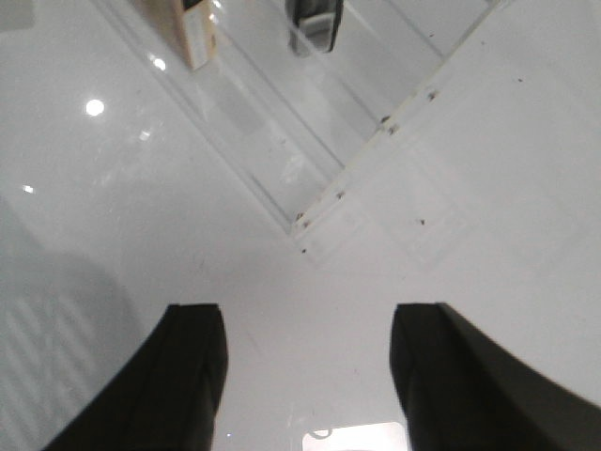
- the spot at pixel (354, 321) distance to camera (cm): 31.4
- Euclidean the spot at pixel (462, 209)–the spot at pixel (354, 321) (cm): 11.5
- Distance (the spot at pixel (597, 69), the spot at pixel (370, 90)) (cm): 19.1
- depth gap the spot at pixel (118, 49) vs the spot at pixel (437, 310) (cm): 24.4
